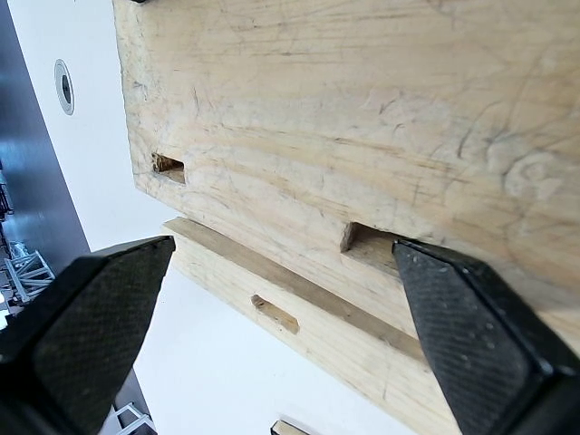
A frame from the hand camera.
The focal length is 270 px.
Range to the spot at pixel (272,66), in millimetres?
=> 106mm
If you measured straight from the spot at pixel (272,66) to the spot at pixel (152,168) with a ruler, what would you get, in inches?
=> 4.2in
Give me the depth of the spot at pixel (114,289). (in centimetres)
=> 6.8cm
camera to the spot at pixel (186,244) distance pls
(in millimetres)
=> 146mm
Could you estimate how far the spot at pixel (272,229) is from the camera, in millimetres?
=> 116mm
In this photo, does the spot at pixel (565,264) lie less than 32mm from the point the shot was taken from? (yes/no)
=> no
